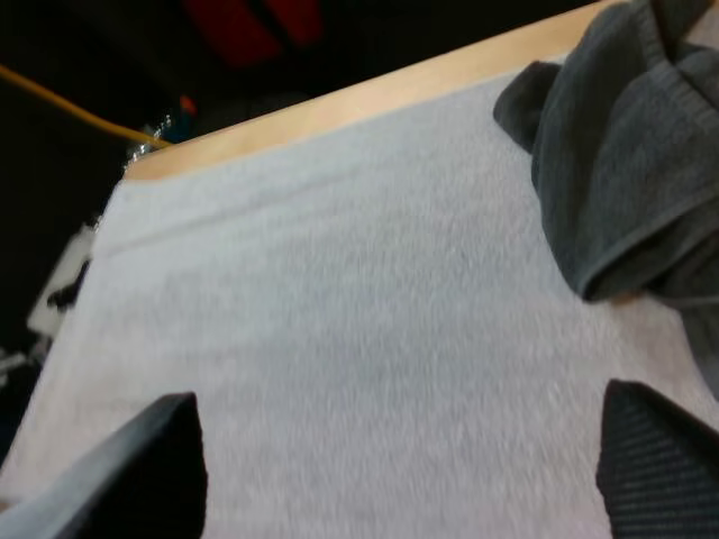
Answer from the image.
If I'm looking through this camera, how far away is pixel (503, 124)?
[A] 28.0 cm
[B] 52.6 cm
[B]
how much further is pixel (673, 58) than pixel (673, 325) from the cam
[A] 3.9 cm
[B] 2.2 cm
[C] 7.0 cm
[C]
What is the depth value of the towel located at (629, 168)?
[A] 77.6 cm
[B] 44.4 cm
[B]
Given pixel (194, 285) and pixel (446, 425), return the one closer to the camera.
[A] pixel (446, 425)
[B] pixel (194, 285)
[A]
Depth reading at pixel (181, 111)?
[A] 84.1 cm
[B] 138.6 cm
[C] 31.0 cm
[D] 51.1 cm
[B]
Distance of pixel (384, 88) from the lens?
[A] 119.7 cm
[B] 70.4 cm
[B]
